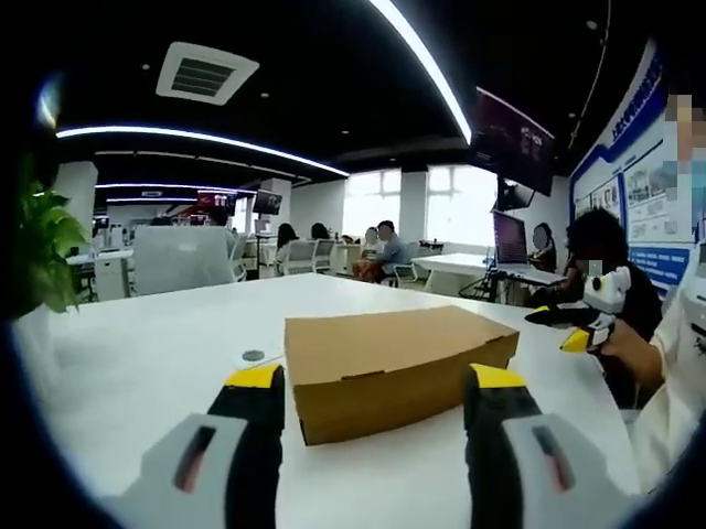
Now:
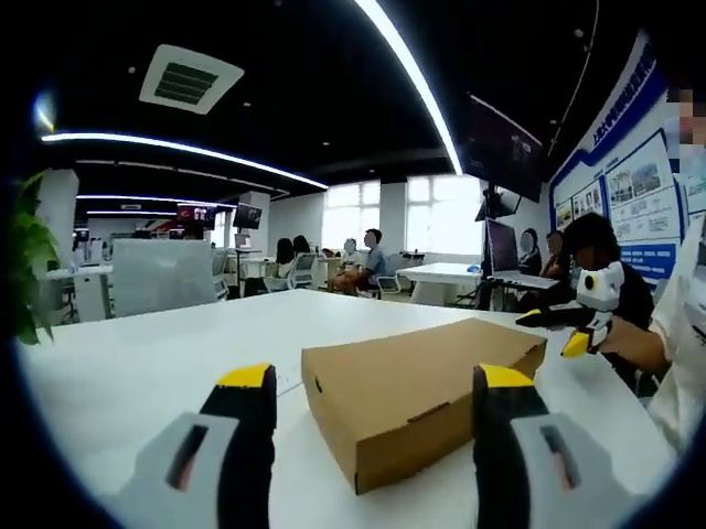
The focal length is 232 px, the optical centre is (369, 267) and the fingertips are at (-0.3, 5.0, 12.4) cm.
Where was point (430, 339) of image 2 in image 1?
[405, 320]
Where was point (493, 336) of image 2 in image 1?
[466, 322]
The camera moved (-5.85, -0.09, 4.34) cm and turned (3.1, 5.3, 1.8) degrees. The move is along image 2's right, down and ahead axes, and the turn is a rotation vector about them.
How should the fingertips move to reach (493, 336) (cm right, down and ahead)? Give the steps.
Same point in image 1: (466, 322)
Lens distortion: too large to triangulate
Estimated depth ≈ 28.6 cm
Right of the camera ≈ 17.6 cm
Down from the camera ≈ 9.8 cm
Offset = (right, down, depth) - fingertips = (17.6, 9.8, 28.6) - (-0.3, 5.0, 12.4) = (17.9, 4.8, 16.2) cm
If I closed now, would that point be between the fingertips? no
